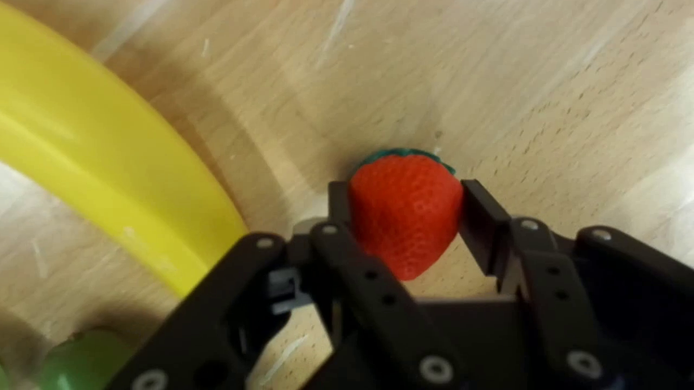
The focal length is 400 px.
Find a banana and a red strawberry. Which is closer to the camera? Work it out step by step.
Banana: pixel (119, 147), depth ~ 11.9 cm
Red strawberry: pixel (407, 227), depth ~ 14.4 cm
Depths: 11.9 < 14.4
Answer: banana
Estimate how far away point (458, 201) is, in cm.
15.3
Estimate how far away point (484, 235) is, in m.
0.139
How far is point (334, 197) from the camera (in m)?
0.149
